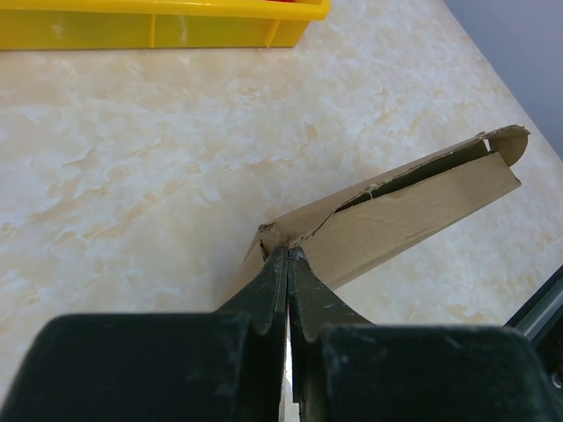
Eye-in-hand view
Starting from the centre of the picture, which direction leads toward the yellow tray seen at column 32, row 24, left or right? Left
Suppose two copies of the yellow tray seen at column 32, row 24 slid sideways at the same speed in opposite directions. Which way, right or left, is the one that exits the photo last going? Right
